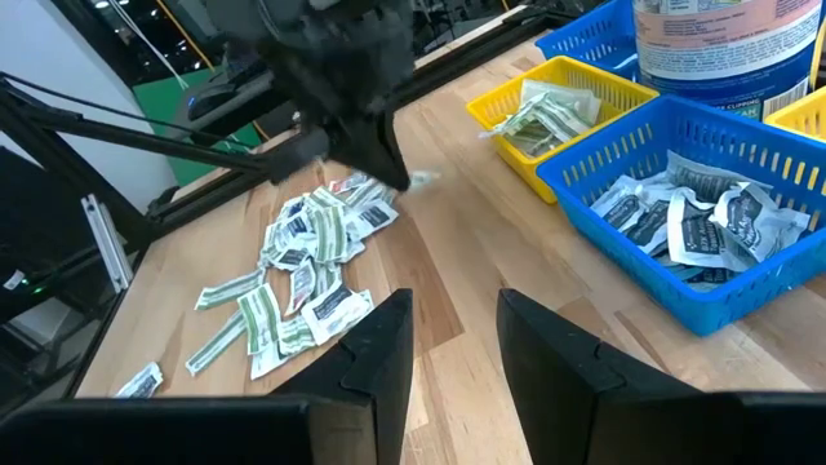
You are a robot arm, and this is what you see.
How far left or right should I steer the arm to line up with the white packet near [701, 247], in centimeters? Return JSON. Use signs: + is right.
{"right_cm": 14}
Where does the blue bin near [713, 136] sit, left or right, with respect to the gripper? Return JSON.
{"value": "right"}
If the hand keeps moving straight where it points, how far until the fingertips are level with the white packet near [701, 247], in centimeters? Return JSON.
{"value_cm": 11}
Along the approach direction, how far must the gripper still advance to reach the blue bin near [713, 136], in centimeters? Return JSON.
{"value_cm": 18}
